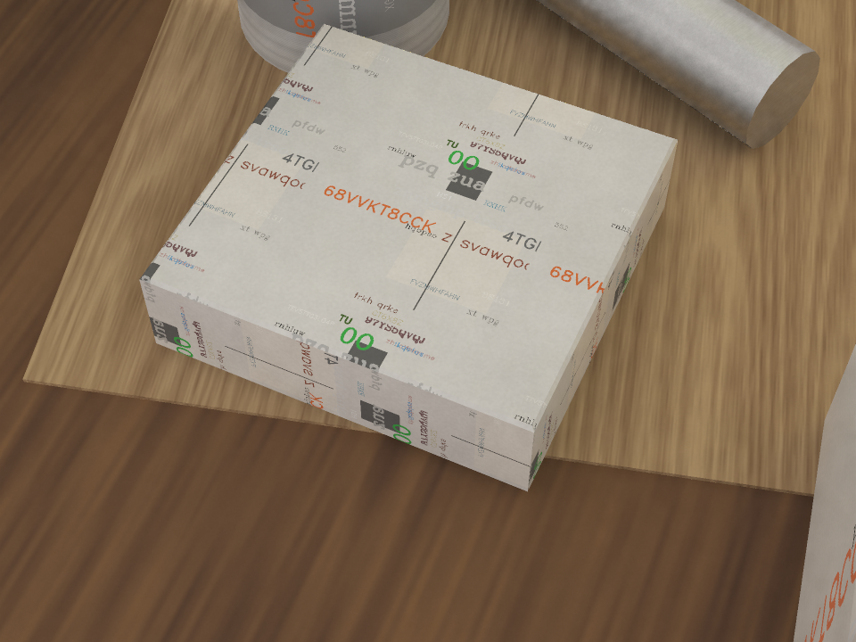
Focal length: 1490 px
By what amount is the surface at (237, 98) deeper than the box at (414, 251)? No need to be exact.
6 cm
Give me the range from the camera to the surface at (565, 343). No need to be exact.
30 cm
How far from the box at (414, 251) is the surface at (807, 552)? No need to be exact.
10 cm
How far does the camera sit from the surface at (51, 563)? No need to be exact.
30 cm
What's the extra depth of the surface at (632, 69) beyond the surface at (243, 261)? No need to be exact.
7 cm
Taking 70 cm as the threshold, is the surface at (807, 552) beyond it from the camera?
Nope
How long would a straight line from the surface at (237, 98) to the surface at (632, 69) be? No need to be exact.
10 cm
